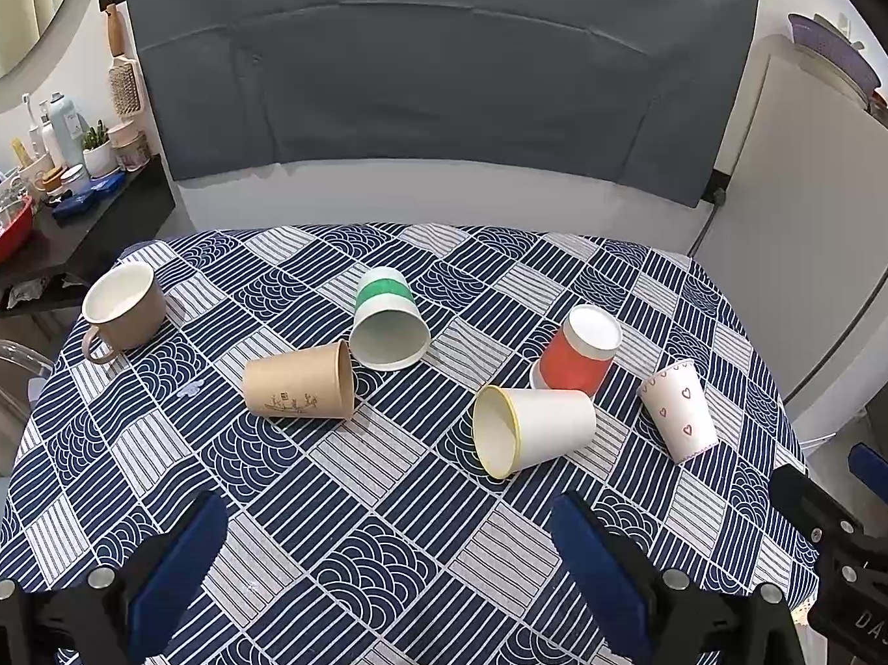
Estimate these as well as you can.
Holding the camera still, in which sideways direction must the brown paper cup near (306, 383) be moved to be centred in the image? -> right
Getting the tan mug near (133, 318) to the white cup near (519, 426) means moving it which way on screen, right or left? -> right
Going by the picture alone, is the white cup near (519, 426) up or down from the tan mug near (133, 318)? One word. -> down
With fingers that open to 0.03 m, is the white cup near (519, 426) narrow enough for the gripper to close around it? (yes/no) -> No
